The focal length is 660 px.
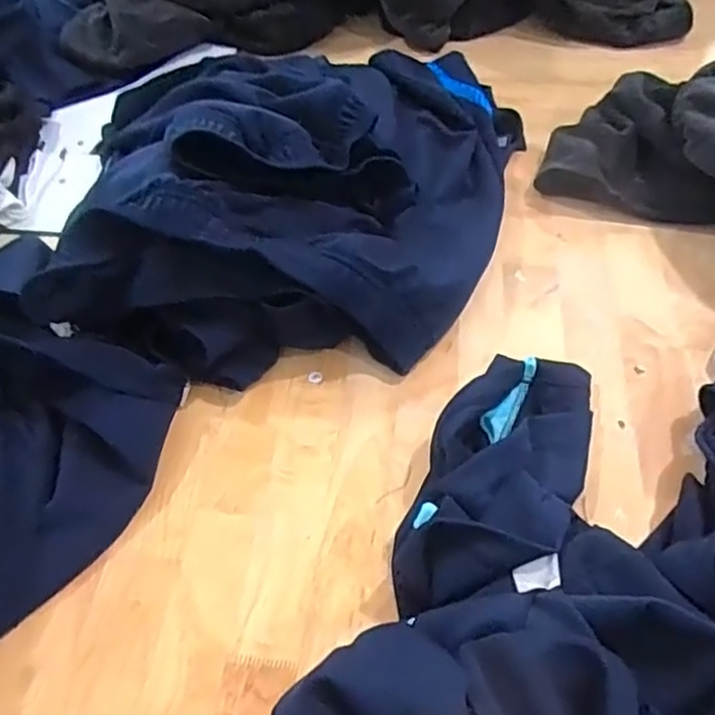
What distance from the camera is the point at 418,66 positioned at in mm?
802

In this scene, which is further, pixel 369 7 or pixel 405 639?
pixel 369 7

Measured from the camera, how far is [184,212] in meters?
0.532

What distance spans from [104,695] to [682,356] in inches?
20.58

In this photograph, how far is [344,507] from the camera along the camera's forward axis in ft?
1.670

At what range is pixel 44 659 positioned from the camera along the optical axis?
0.444 meters

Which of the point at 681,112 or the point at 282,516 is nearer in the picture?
the point at 282,516

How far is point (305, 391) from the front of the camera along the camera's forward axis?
583mm

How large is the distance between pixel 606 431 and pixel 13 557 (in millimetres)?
452

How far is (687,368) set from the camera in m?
0.574

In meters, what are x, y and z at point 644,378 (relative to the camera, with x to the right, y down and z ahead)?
(0.248, 0.018, 0.572)

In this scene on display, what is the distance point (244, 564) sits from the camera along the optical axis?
483mm

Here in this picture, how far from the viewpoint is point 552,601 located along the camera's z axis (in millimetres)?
380

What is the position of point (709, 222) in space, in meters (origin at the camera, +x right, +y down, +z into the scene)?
(0.360, -0.138, 0.677)

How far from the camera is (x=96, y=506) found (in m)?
0.510

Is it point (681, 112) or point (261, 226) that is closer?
point (261, 226)

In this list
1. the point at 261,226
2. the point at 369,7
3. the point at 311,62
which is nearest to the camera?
the point at 261,226

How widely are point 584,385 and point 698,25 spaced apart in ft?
2.405

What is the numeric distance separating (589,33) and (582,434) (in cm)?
68.8

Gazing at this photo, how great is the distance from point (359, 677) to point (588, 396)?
306 mm

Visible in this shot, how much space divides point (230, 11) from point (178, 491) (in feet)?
2.616

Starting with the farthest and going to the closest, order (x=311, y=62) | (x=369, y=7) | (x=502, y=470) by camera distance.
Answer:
(x=369, y=7) → (x=311, y=62) → (x=502, y=470)

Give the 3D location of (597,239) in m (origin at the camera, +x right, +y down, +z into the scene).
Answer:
(0.248, -0.121, 0.683)
